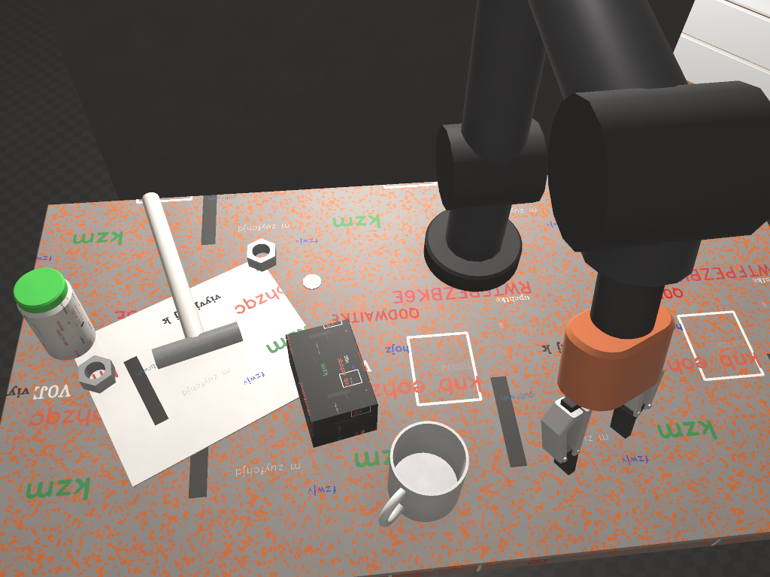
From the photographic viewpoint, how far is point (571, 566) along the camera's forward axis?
4.576 feet

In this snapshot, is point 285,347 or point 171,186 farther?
point 171,186

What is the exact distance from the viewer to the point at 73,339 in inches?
34.87

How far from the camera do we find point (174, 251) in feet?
3.278

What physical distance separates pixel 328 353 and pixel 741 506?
0.510 meters

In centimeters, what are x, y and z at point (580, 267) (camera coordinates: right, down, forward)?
(28.0, -3.0, 103.3)

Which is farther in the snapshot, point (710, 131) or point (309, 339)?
point (309, 339)

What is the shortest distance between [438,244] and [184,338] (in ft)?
1.200

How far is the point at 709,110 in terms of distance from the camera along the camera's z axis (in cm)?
44.1

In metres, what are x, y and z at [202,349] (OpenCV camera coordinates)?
(-0.231, 0.078, 0.911)

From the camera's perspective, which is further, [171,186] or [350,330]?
[171,186]

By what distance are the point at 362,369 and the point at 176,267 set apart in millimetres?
314

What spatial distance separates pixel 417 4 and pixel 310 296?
565mm

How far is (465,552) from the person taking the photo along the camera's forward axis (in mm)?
793

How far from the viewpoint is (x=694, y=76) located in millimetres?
1738

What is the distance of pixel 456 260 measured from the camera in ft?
3.247

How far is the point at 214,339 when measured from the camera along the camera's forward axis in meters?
0.913
